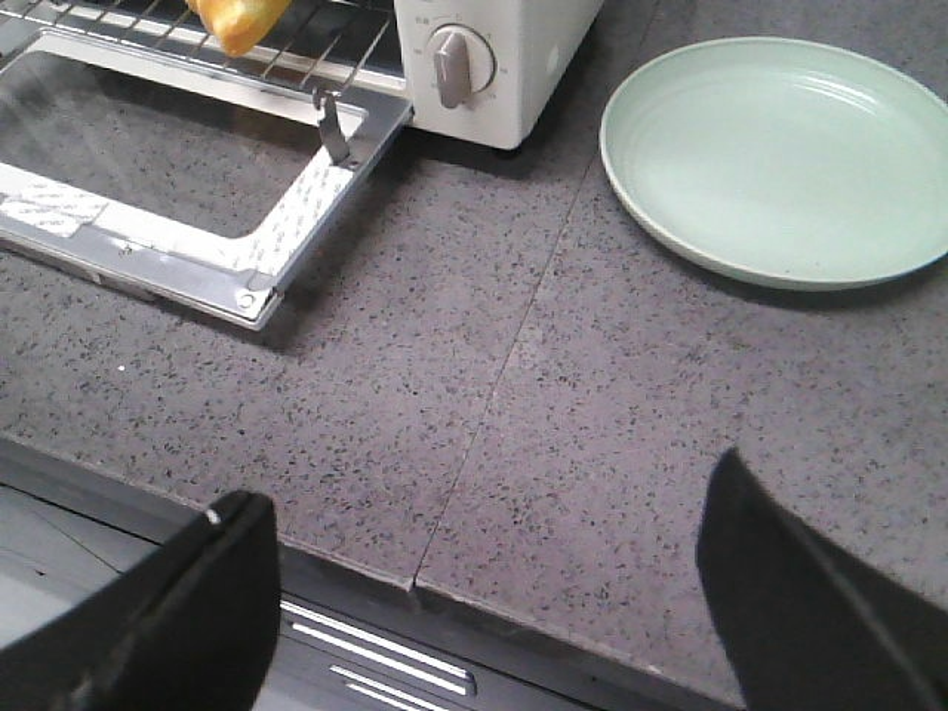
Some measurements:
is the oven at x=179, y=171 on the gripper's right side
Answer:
No.
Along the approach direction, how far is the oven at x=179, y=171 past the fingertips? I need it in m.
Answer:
The oven at x=179, y=171: 0.349 m.
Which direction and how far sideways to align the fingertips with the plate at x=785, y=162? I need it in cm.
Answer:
Best guess: 17.4 cm to the right.
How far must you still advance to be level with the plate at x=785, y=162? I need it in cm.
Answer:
Looks like 33.0 cm.
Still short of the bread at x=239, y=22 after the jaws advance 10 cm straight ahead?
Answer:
Yes.
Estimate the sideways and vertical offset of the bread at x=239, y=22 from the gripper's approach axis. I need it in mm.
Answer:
Move 120 mm to the left and 89 mm up.
